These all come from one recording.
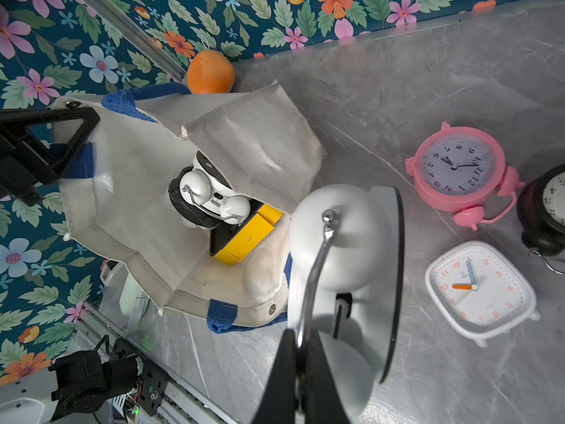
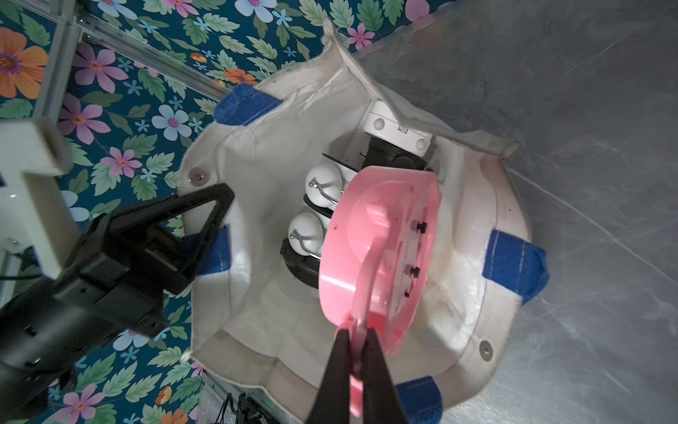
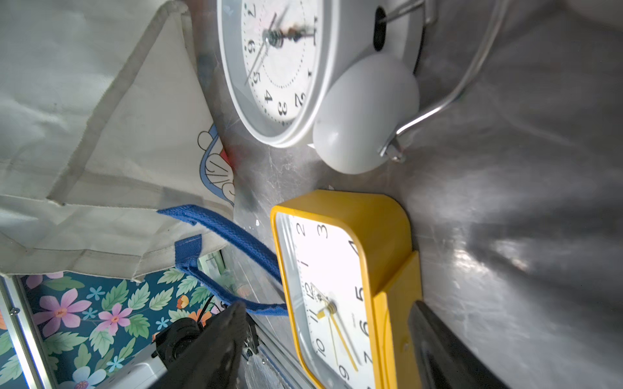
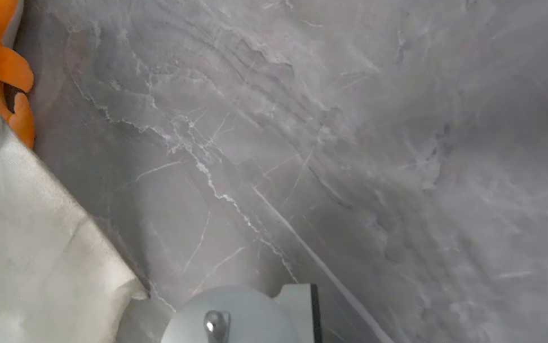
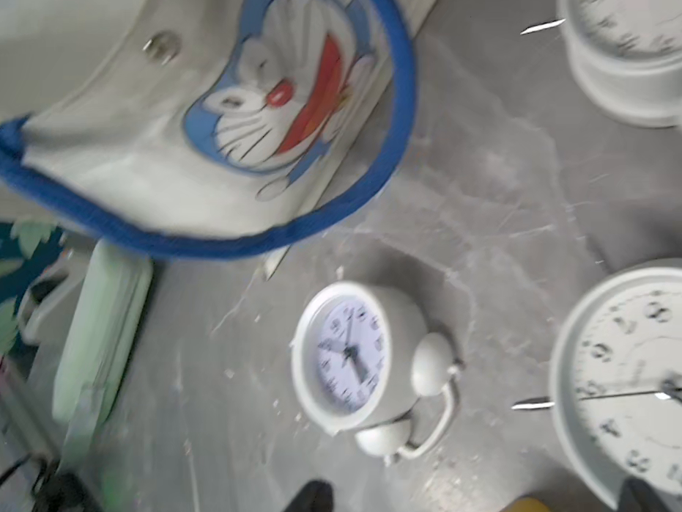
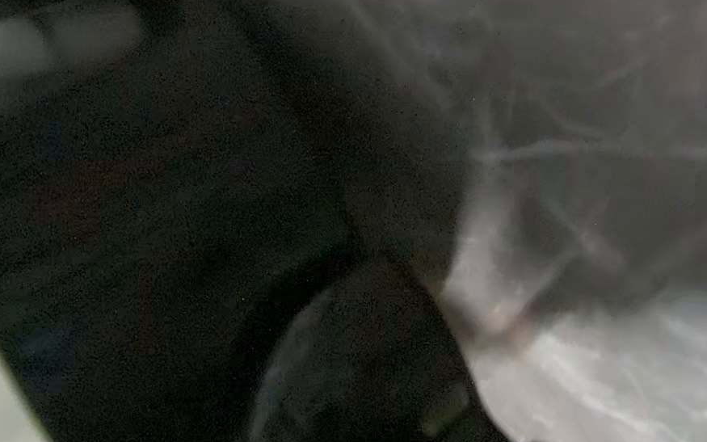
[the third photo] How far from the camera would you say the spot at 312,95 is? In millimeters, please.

87 mm

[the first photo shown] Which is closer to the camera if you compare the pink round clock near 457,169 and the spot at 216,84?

The pink round clock near 457,169

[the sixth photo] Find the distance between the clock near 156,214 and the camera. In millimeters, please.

91 mm

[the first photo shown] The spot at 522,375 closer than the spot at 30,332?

Yep

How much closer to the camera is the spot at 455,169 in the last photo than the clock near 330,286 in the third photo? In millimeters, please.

46 mm

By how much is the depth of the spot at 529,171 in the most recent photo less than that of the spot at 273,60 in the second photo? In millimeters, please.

508 mm

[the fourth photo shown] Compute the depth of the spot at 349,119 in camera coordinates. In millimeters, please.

250 mm

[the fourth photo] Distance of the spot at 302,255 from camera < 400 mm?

Yep

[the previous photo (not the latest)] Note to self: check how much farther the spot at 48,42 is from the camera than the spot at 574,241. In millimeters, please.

79 mm

